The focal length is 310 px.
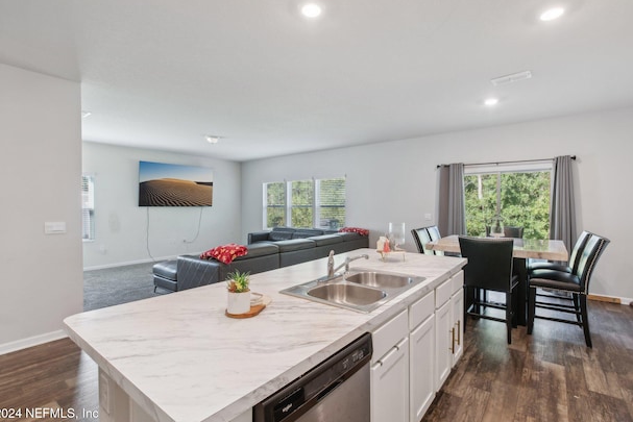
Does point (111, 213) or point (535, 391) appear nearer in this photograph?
point (535, 391)

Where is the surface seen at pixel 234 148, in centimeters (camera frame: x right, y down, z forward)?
(-183, -139, 680)

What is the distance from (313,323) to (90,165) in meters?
6.75

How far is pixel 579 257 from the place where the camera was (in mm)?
3241

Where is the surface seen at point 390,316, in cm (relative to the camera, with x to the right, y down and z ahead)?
(34, 48, 139)

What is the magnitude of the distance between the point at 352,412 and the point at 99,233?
6.80 meters

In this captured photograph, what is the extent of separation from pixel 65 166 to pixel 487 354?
4.36 m

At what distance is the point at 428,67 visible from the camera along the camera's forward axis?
9.32 feet

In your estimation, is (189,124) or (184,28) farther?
(189,124)

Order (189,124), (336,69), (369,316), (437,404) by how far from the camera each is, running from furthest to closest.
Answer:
(189,124)
(336,69)
(437,404)
(369,316)

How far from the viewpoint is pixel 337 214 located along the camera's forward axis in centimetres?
694

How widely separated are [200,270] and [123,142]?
162 inches

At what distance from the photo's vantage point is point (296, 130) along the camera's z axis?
5219mm

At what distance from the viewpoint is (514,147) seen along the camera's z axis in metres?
4.74

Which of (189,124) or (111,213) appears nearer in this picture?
(189,124)

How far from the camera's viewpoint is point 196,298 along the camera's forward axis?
1.50 metres

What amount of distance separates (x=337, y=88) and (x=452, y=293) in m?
2.37

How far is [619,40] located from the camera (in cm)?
238

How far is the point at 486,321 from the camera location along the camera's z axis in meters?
3.45

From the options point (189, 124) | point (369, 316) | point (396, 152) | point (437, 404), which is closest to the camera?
point (369, 316)

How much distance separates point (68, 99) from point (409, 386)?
12.8ft

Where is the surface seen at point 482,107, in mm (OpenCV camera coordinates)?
(2170, -1352, 3993)

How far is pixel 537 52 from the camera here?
2.58m
